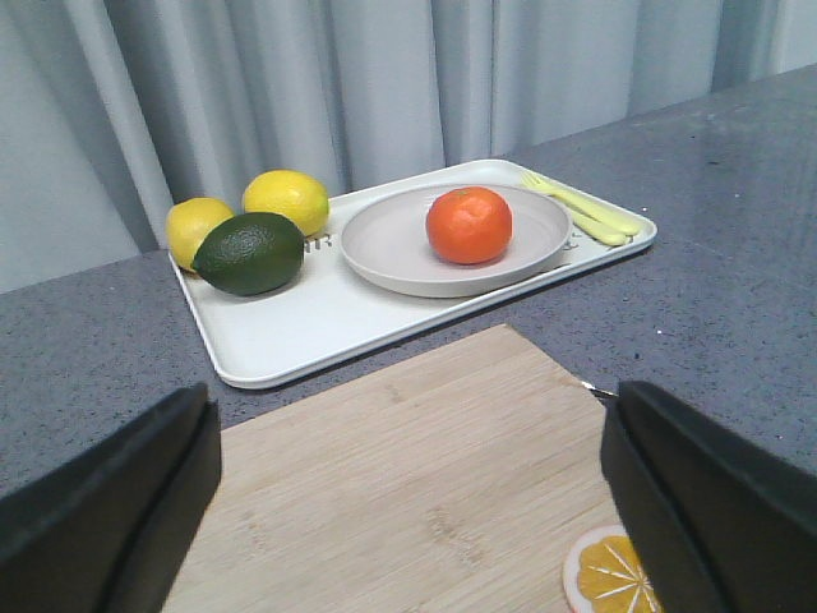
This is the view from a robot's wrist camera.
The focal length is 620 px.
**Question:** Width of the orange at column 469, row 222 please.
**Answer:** Something like 2.7 inches.

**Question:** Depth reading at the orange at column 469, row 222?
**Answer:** About 19.1 inches.

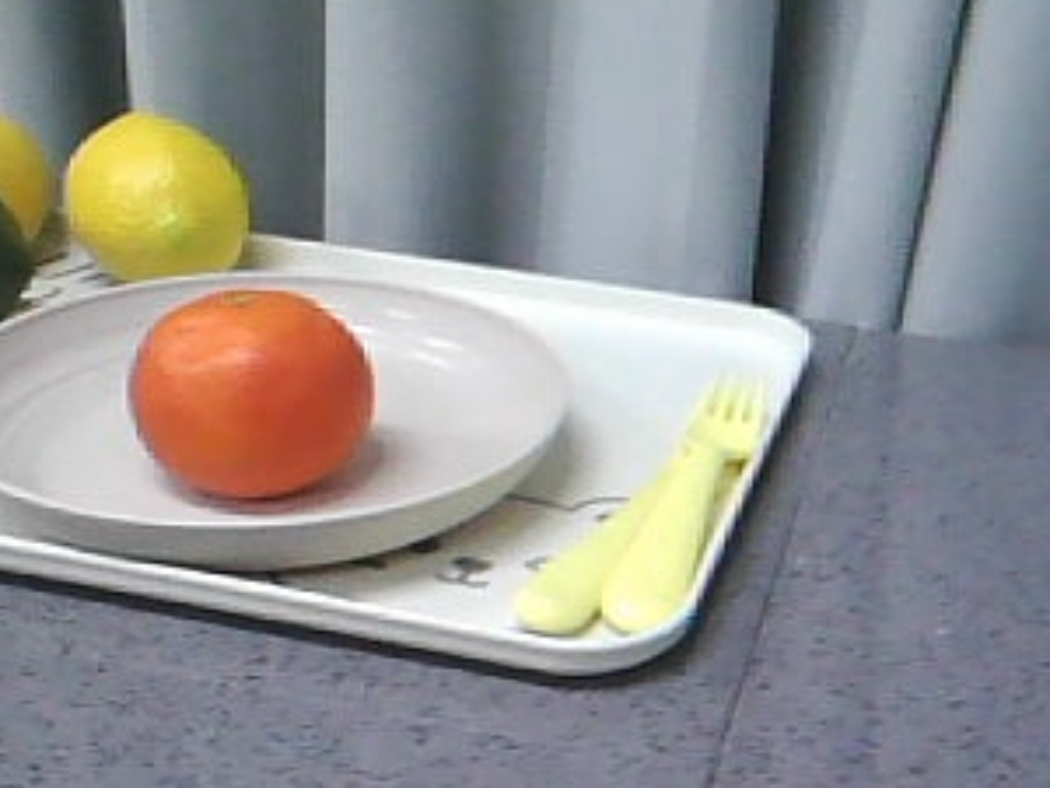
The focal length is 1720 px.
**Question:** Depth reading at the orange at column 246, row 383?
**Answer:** About 19.5 inches.

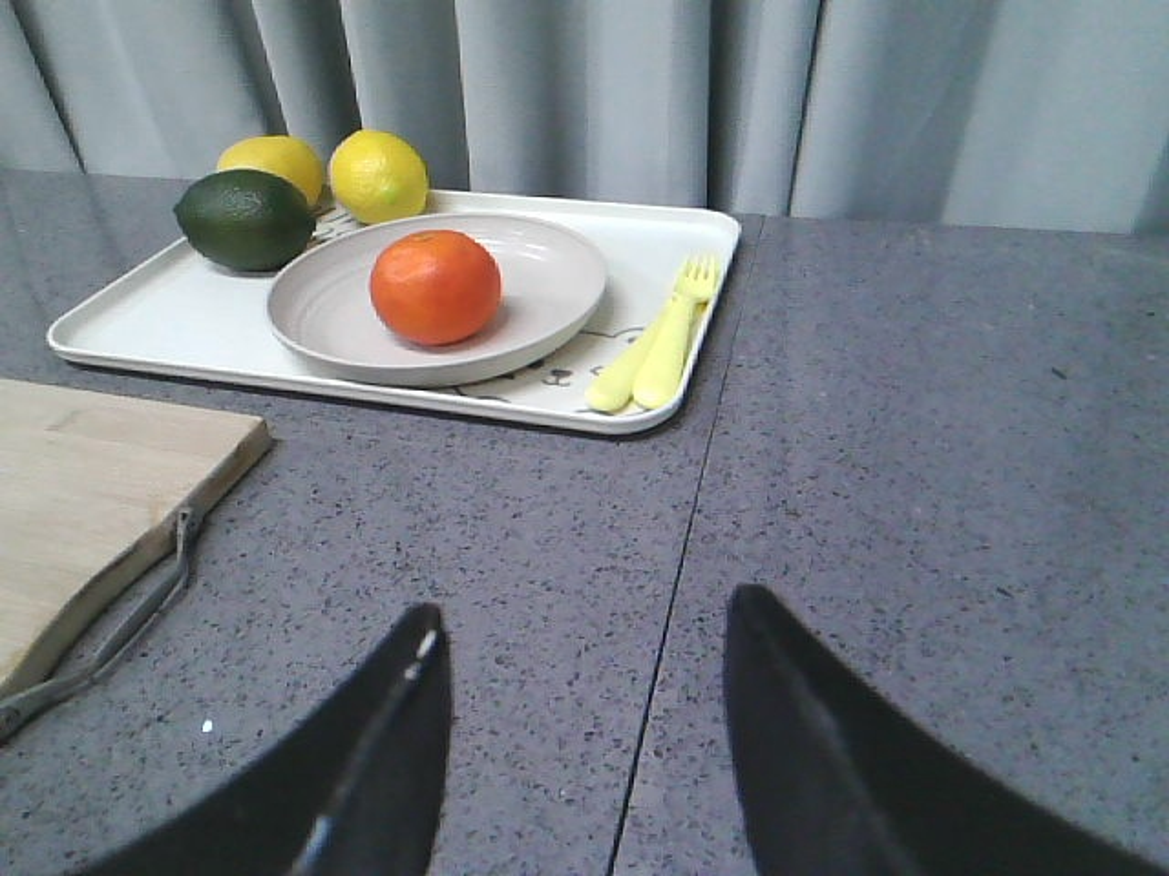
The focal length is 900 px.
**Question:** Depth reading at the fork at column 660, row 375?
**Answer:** About 18.4 inches.

